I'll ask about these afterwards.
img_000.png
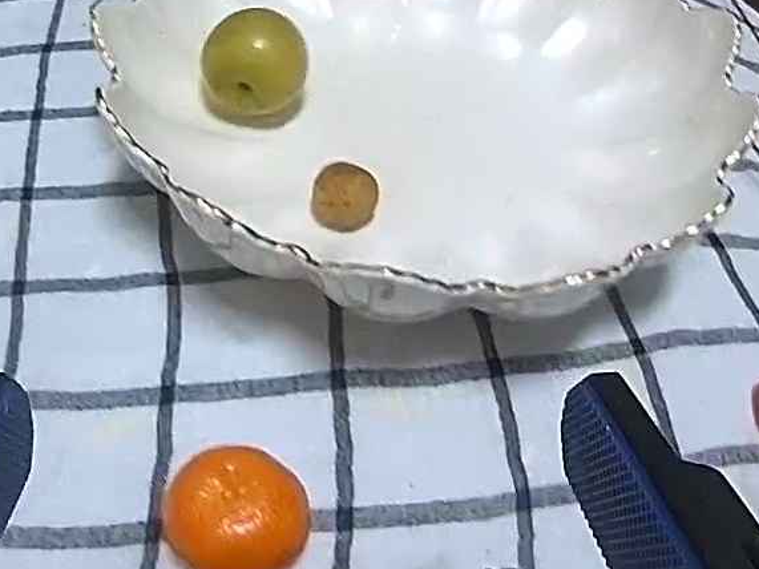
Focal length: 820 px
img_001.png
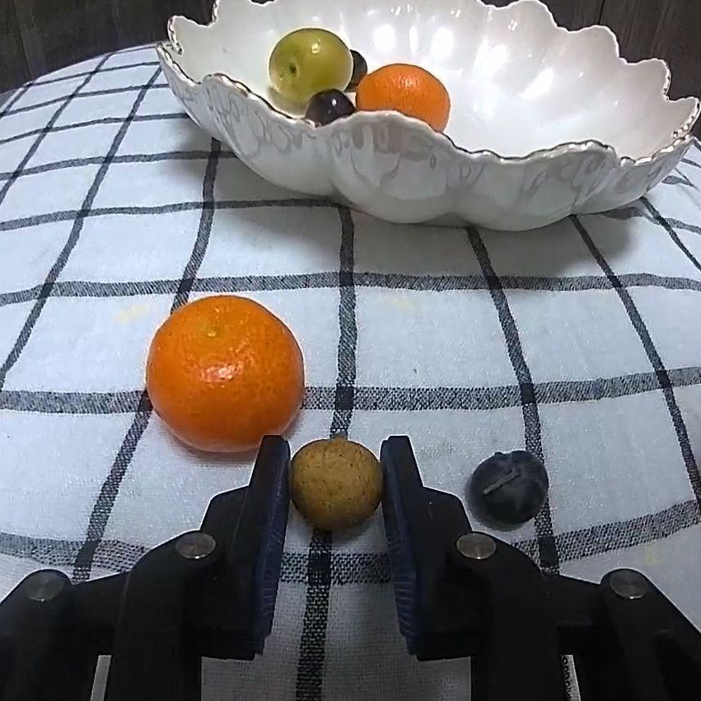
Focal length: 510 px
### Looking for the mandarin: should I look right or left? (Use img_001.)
Left

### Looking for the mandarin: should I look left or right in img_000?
Left

